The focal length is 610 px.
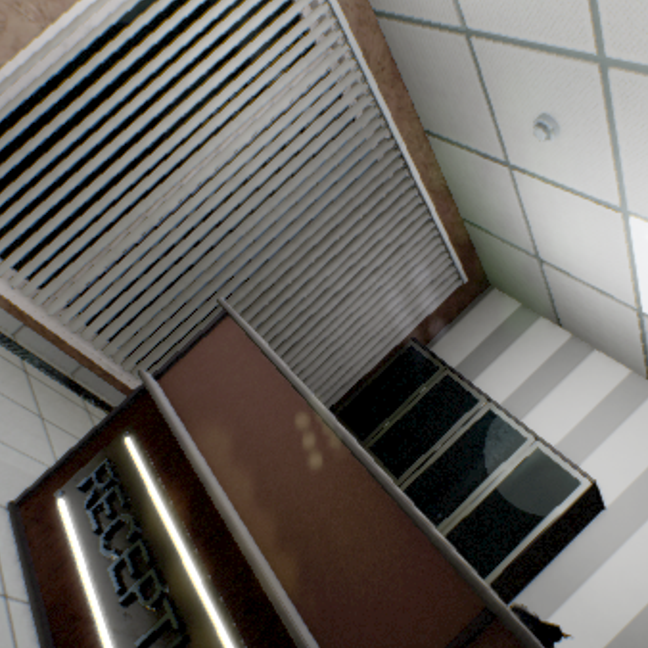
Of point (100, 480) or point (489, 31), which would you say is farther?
point (489, 31)

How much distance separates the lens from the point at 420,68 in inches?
176

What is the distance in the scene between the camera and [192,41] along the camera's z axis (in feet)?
13.7

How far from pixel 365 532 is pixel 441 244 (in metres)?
4.35

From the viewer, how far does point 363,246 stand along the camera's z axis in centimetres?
525

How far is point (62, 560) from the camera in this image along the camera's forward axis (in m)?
2.16

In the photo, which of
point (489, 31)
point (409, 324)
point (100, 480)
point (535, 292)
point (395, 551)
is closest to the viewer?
point (395, 551)

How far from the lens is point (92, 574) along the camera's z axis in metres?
2.04

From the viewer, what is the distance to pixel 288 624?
152 centimetres

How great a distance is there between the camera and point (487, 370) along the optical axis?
5834mm

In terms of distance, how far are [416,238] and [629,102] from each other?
2557 mm

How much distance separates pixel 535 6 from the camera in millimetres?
3118

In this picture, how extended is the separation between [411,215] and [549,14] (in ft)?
7.79

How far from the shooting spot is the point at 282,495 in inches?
73.5

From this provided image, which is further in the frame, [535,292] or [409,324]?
[409,324]

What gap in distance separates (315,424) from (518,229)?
357cm

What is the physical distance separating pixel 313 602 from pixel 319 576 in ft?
0.24

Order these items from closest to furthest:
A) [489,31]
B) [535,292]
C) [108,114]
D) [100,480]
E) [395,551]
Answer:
[395,551], [100,480], [489,31], [108,114], [535,292]

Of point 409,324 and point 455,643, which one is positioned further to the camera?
point 409,324

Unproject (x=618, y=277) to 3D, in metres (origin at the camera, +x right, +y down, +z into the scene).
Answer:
(2.07, -0.31, 4.22)

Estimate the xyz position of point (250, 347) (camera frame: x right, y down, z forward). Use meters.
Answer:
(-0.27, 0.10, 2.36)

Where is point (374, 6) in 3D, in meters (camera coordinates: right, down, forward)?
(0.37, -2.13, 4.40)

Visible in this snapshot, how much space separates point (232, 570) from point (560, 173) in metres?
3.26
